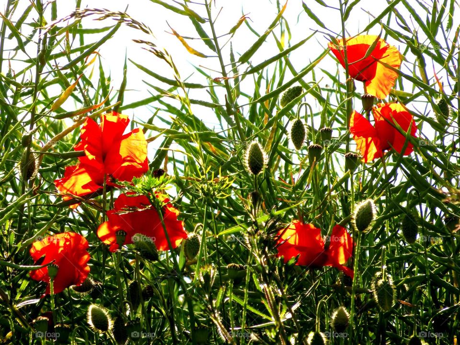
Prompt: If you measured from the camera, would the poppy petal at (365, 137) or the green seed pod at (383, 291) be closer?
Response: the green seed pod

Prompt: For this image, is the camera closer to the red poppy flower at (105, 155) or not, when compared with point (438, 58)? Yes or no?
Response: yes

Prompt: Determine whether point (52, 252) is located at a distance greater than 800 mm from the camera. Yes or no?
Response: no

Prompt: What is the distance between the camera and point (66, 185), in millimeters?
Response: 467 mm

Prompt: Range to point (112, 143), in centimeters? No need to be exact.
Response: 47 cm

